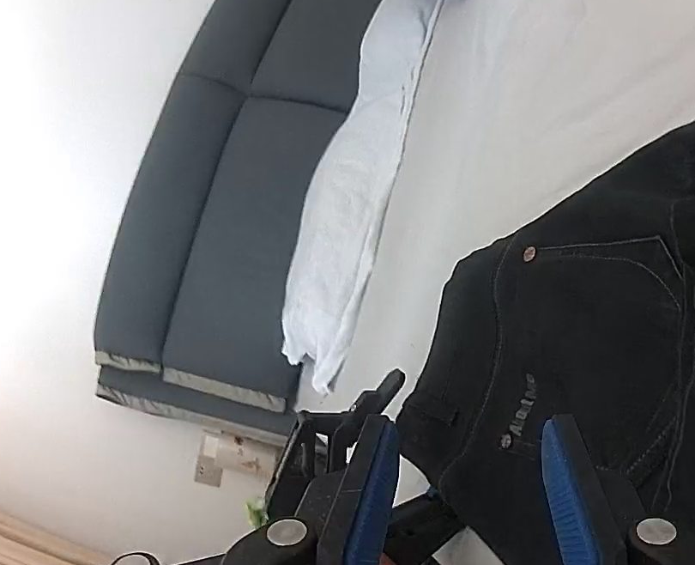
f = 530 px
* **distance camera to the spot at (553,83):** 1.6 ft.
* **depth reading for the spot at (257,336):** 5.8 ft.
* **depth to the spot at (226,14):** 6.2 ft.
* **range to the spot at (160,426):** 6.4 ft.
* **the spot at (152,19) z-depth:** 6.6 ft.
